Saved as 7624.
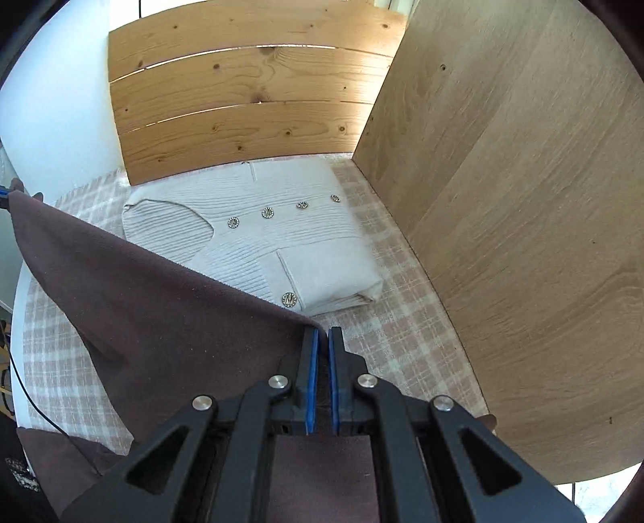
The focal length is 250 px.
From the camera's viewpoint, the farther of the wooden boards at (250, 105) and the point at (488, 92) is the wooden boards at (250, 105).
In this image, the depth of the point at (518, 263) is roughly 0.174 meters.
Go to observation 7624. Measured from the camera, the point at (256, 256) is 0.222 meters away.
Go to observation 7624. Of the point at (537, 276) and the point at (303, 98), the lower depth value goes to the point at (537, 276).
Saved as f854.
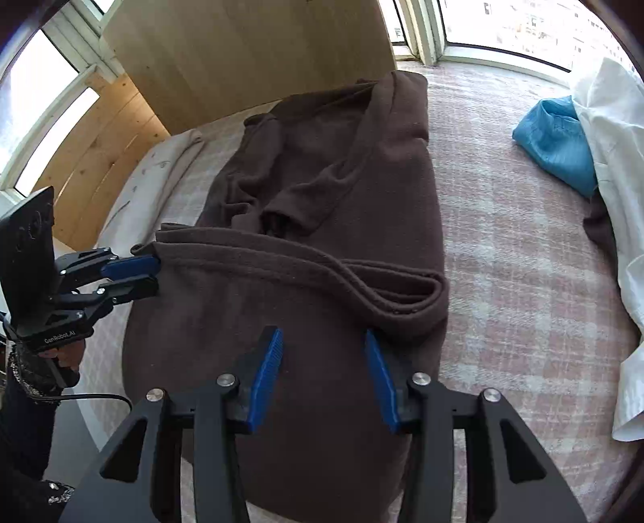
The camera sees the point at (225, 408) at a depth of 0.063 meters.
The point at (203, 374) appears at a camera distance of 0.136 meters.
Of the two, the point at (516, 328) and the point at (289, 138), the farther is the point at (289, 138).
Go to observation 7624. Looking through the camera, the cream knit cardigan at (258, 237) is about 0.231 meters away.
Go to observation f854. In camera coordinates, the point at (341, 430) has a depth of 0.105 meters.
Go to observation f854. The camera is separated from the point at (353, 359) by 0.117 meters.
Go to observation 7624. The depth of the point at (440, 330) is 0.256 meters.
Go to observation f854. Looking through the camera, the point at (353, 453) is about 0.099 meters away.
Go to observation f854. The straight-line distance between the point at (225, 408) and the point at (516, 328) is 0.162 meters.
